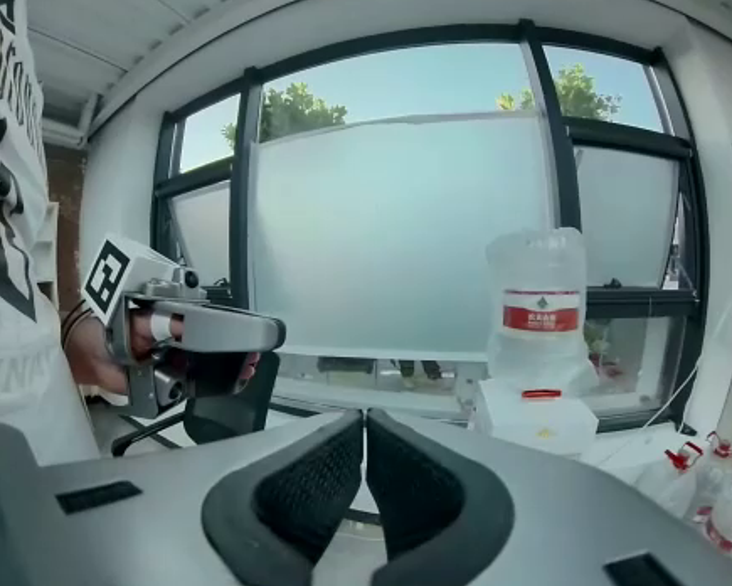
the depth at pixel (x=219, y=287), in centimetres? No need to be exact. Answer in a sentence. The depth of pixel (x=219, y=287) is 155 cm.
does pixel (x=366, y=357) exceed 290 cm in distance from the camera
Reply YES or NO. NO
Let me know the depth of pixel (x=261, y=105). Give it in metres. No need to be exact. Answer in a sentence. The depth of pixel (x=261, y=105) is 1.37 m.
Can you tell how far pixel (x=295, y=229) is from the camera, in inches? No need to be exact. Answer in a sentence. The estimated depth of pixel (x=295, y=229) from the camera is 54 in.
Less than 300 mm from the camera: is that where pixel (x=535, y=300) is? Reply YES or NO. NO
